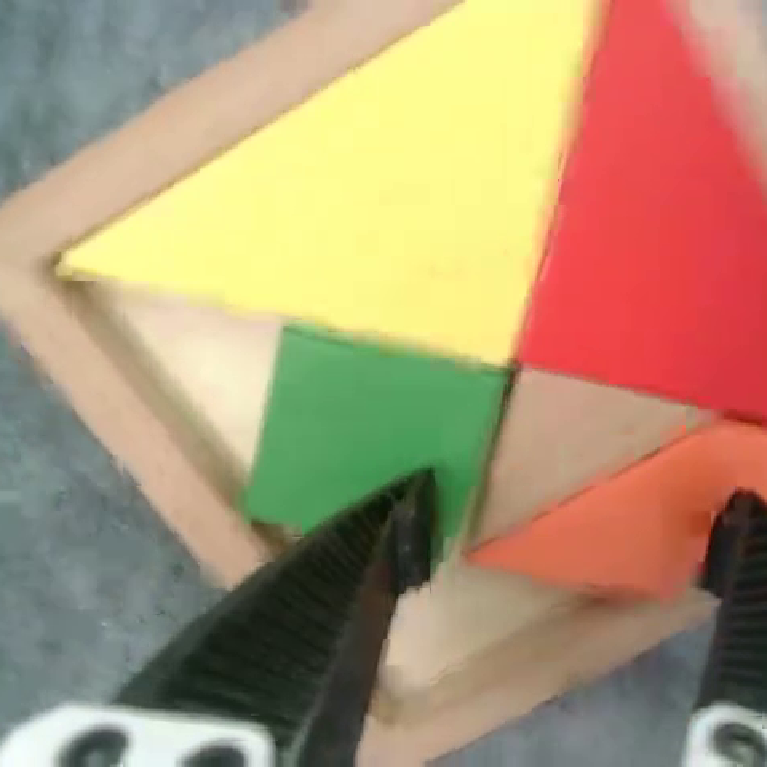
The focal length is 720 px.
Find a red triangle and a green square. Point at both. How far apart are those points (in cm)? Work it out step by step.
Red triangle: at (676, 291), depth ≈ 11.1 cm
Green square: at (361, 414), depth ≈ 11.5 cm
Difference in the image plane ≈ 5.3 cm
Depth difference = 11.5 - 11.1 = 0.4 cm
Distance = √(difference in the image plane² + depth difference²) = √(5.3² + 0.4²) = 5.3 cm
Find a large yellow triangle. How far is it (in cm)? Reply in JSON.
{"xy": [385, 211], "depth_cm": 10.5}
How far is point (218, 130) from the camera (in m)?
0.104
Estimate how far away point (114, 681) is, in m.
0.134
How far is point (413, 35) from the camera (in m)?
0.099
